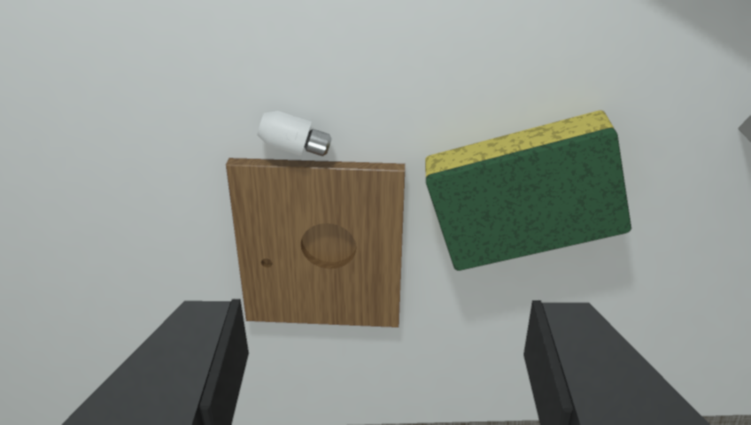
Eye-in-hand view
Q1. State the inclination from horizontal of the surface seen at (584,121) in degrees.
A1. Around 90°.

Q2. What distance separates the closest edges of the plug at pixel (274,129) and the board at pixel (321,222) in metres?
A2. Around 0.009 meters.

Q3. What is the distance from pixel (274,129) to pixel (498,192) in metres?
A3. Around 0.130 meters.

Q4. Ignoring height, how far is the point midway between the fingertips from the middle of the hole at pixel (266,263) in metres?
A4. Around 0.209 meters.

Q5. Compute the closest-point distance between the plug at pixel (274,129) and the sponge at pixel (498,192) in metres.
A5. Around 0.057 meters.

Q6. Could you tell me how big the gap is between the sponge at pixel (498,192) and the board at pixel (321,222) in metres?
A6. Around 0.012 meters.

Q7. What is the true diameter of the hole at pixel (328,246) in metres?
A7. Around 0.036 meters.

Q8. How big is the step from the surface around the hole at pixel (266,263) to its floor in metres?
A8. Around 0.004 meters.

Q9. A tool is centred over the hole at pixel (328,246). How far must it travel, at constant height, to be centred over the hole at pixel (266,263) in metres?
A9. Around 0.044 meters.

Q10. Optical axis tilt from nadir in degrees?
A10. Around 33°.

